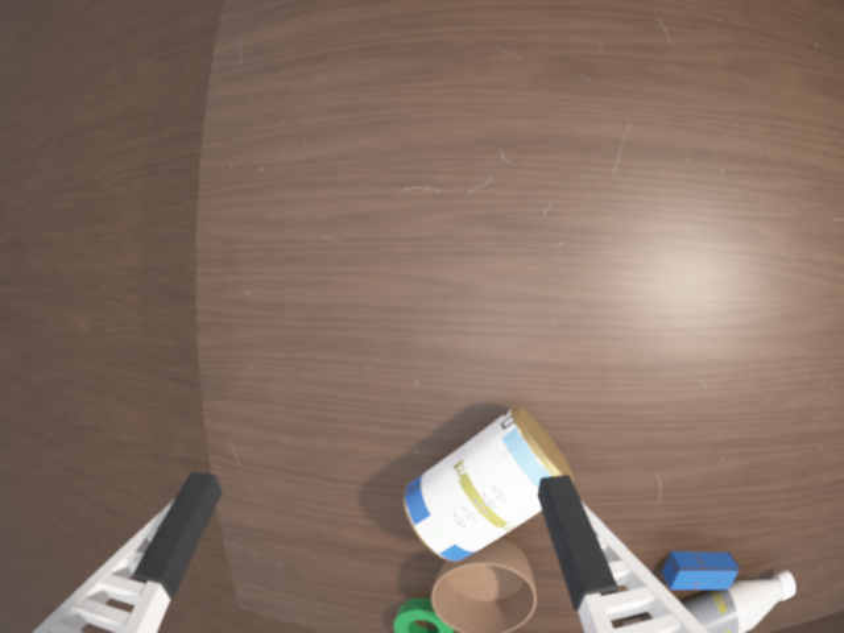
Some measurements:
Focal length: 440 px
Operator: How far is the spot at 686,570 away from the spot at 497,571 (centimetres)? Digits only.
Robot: 17
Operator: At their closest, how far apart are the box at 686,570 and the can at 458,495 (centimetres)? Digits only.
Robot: 15
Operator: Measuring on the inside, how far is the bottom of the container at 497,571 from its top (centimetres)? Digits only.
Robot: 4
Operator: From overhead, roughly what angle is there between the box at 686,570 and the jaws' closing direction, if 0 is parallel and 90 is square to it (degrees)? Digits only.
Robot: 9
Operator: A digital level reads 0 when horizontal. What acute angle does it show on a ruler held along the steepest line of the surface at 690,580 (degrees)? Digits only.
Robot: 0
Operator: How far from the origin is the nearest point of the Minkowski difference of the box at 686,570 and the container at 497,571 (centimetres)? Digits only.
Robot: 13
